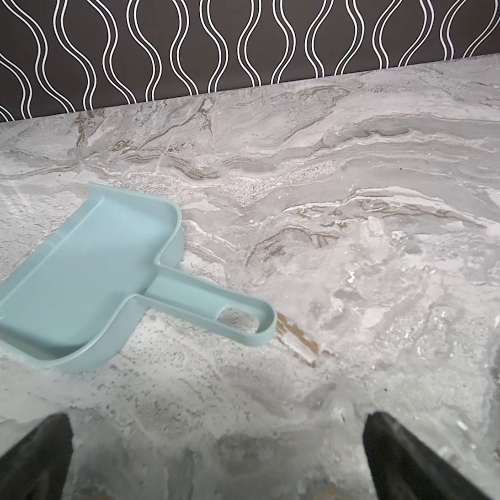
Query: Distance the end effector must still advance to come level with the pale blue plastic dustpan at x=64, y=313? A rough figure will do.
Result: It's 0.10 m.
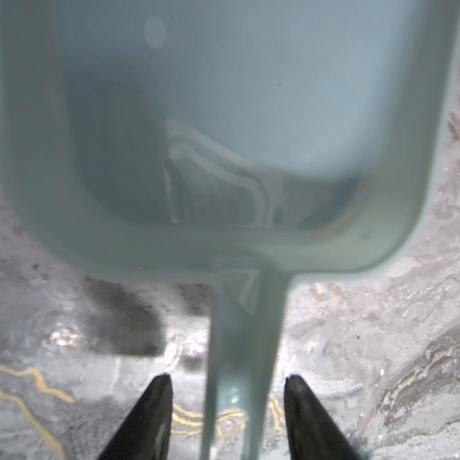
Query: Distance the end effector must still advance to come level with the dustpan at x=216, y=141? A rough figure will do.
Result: It's 0.03 m.
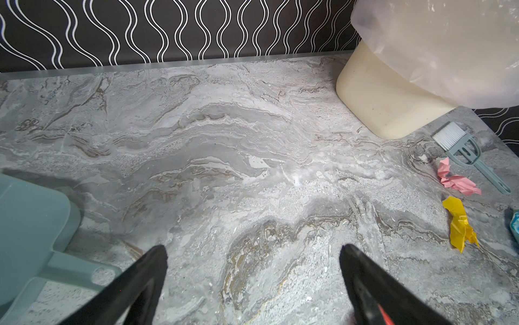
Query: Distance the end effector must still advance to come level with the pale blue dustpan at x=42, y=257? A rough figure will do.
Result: It's 0.07 m.
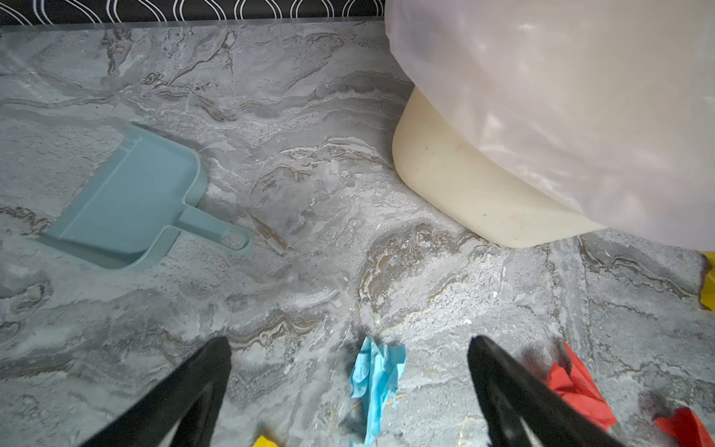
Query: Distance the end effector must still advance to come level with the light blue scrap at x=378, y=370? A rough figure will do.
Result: It's 0.06 m.
